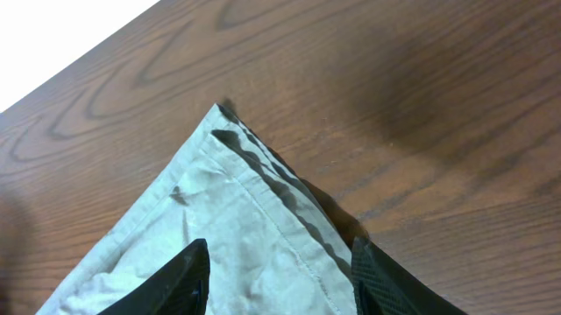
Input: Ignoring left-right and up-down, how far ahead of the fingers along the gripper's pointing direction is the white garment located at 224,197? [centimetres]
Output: Roughly 15.9 centimetres
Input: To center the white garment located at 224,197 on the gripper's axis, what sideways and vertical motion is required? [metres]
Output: Left by 0.052 metres, down by 0.078 metres
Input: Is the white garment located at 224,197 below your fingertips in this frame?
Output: No
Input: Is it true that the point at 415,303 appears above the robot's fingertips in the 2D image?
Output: No
